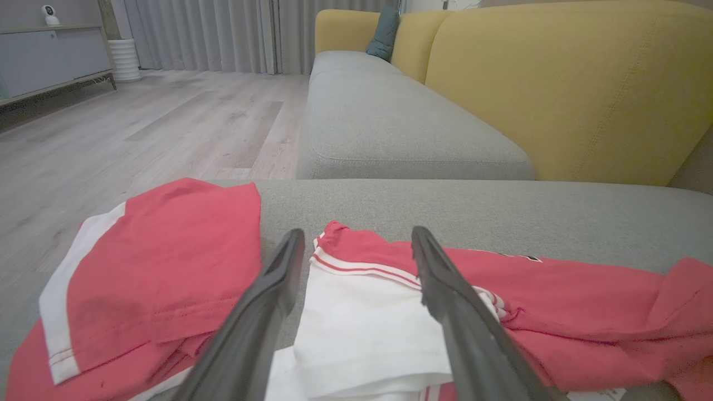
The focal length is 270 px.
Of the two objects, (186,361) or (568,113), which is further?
(568,113)

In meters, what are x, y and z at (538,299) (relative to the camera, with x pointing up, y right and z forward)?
(-0.068, 0.143, 0.210)

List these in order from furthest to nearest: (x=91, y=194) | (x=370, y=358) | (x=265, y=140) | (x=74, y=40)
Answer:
(x=74, y=40) → (x=265, y=140) → (x=91, y=194) → (x=370, y=358)

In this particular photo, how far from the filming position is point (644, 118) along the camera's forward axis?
0.52 metres

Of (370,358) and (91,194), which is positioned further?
(91,194)

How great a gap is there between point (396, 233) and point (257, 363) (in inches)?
9.71

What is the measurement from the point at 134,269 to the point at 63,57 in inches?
106.10

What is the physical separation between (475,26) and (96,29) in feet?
9.32

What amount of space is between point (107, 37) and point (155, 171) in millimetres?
2373

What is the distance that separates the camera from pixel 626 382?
0.517ft

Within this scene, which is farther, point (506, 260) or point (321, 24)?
point (321, 24)

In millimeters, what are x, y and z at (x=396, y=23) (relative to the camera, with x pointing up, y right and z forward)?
(1438, 302, 2028)

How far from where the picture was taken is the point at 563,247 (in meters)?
0.29

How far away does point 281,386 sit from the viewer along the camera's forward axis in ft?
0.49

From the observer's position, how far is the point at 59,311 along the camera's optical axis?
0.543ft

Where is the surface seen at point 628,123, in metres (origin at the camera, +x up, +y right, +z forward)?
(0.180, 0.551, 0.525)

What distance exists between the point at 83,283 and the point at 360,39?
2.75 m

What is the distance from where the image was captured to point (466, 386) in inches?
2.34

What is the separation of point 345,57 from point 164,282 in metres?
2.14

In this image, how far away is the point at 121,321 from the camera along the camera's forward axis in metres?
0.16

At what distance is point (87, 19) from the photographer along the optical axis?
2.27m

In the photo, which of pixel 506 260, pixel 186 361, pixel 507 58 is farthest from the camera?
pixel 507 58

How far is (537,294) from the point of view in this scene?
0.21 meters
